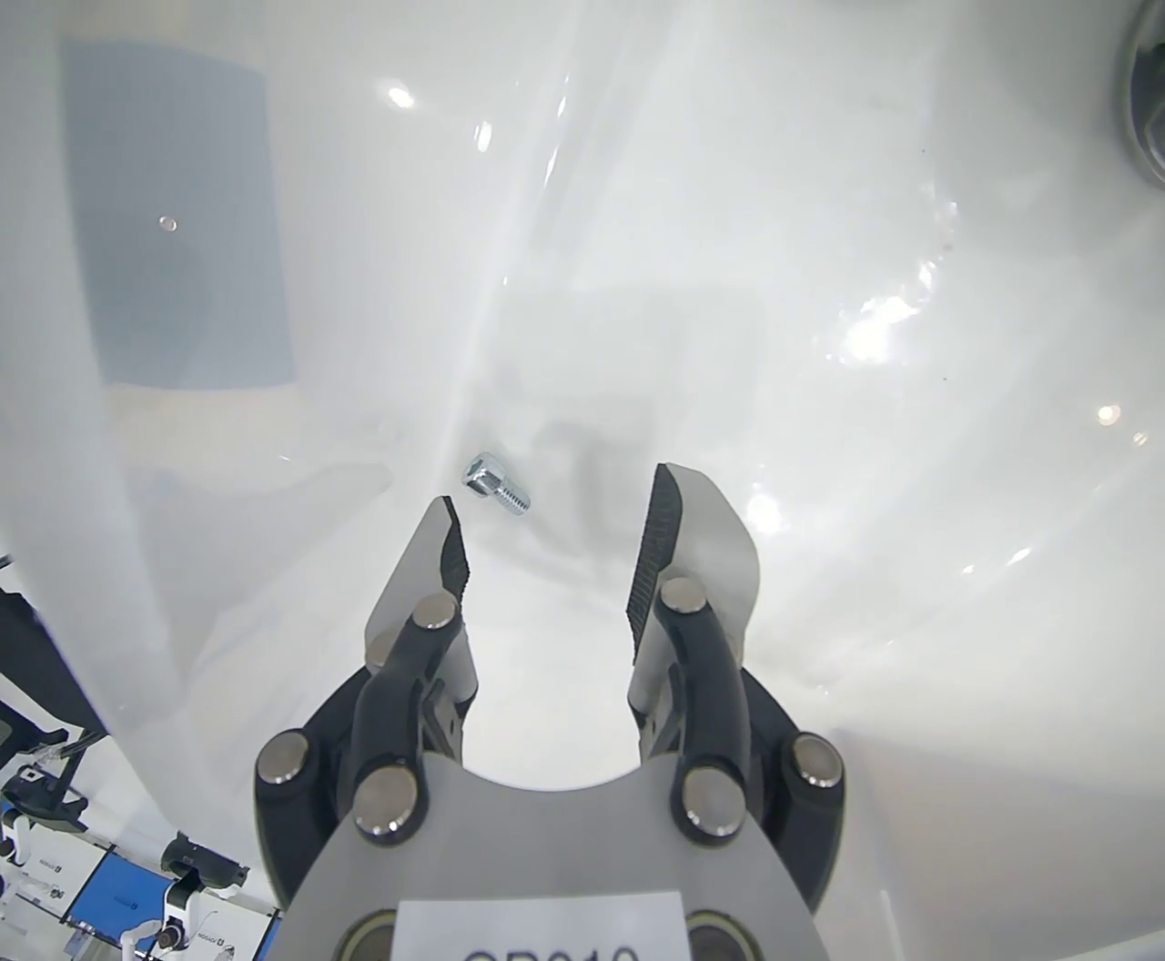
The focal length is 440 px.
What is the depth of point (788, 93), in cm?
8.1
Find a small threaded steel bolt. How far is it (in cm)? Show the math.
Location: (496, 487)
Edges: (470, 464), (530, 504)
Size in the image = sqrt((530 - 470)^2 + (504 - 464)^2) = 72 px
Real size ≈ 2.3 cm
Depth = focal length * real size / size in the image = 440 * 2.3 / 72 = 14.1 cm
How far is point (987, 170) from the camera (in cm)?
8.2
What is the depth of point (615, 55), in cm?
8.2
